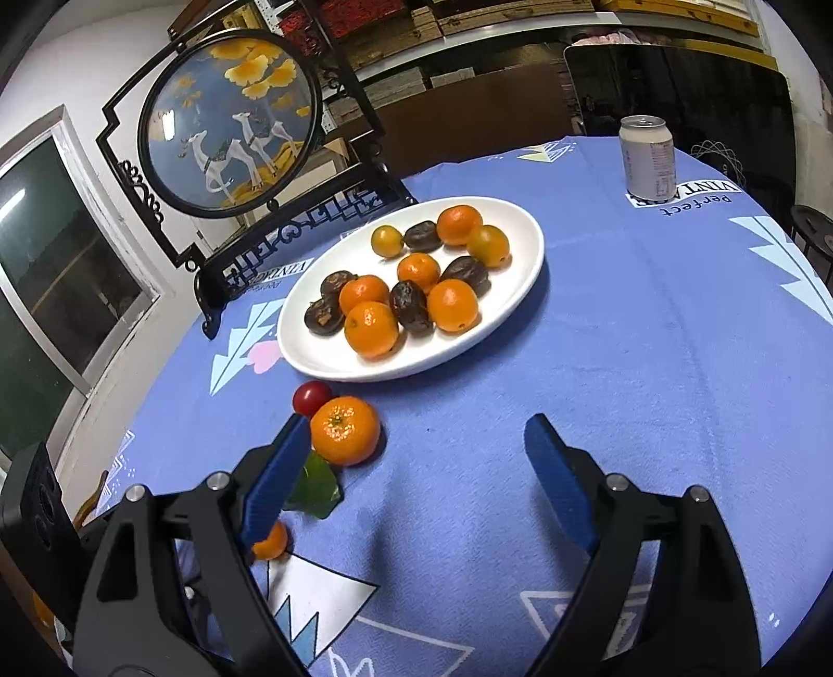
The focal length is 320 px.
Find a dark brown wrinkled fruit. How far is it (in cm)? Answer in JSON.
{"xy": [409, 304], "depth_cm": 22.3}
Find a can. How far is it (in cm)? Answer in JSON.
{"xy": [646, 139], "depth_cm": 21.4}
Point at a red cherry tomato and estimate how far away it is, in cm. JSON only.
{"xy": [311, 396], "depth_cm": 22.1}
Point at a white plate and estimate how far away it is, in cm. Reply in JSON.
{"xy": [328, 358], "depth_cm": 26.3}
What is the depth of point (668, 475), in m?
0.111
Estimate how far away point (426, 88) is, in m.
0.899
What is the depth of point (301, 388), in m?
0.227
